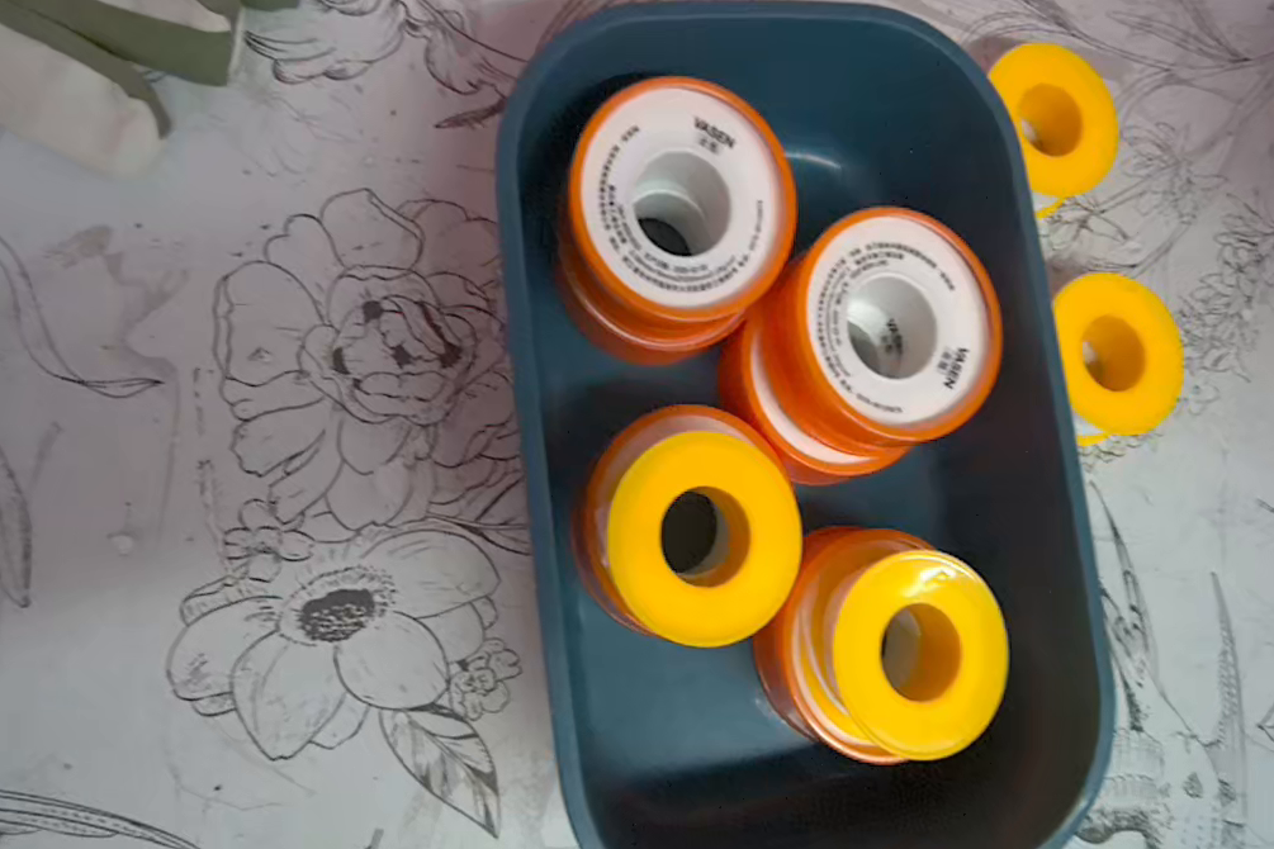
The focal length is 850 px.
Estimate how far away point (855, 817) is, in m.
0.276
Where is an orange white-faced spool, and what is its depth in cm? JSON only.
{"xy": [682, 189], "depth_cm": 28.1}
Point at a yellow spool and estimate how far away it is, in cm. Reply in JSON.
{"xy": [1122, 347], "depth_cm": 32.6}
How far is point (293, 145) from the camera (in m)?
0.291
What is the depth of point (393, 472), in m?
0.283
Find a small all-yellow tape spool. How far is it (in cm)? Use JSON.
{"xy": [919, 632], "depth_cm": 26.9}
